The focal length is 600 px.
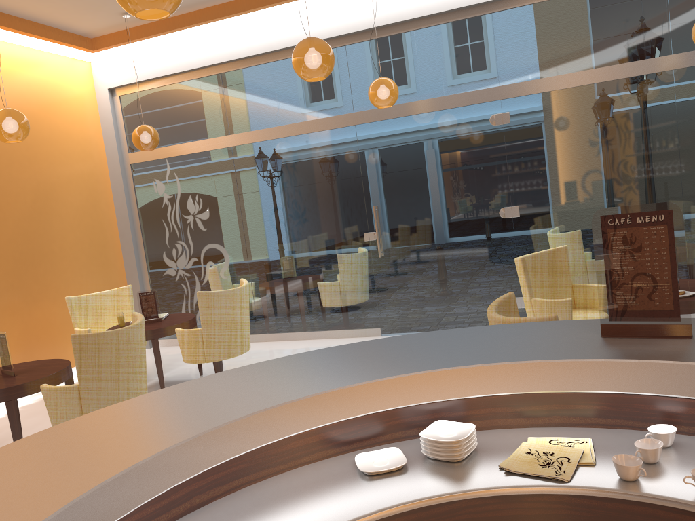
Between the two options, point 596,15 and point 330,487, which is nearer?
point 330,487

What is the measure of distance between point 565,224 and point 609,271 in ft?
15.4

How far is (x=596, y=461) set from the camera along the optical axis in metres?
1.70

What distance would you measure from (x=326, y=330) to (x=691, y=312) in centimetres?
424

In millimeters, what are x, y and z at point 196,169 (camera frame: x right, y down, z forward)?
(-1934, -1160, 7708)

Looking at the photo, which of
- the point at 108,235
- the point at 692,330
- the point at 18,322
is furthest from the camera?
the point at 108,235

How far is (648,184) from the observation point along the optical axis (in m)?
6.04

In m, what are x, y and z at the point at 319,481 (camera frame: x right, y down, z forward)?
(-0.08, 0.66, 1.80)

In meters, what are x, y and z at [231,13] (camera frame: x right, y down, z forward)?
(-1.29, -2.75, 6.69)

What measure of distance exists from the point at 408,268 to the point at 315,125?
2012 mm

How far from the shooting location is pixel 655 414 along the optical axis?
1.83 m

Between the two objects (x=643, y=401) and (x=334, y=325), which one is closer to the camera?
(x=643, y=401)

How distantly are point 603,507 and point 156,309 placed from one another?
521cm

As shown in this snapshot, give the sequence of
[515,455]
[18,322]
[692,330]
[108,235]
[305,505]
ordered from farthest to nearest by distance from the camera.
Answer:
[108,235] → [18,322] → [692,330] → [515,455] → [305,505]

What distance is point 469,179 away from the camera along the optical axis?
6.61m

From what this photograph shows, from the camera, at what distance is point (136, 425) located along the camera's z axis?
167 cm

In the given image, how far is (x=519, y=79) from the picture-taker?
20.7 ft

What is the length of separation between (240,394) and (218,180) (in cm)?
611

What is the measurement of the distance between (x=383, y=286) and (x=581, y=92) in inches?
117

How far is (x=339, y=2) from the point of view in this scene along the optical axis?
6.73 metres

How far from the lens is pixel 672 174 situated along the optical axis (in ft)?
19.6

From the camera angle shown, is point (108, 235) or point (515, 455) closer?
point (515, 455)

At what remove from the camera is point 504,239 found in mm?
6573
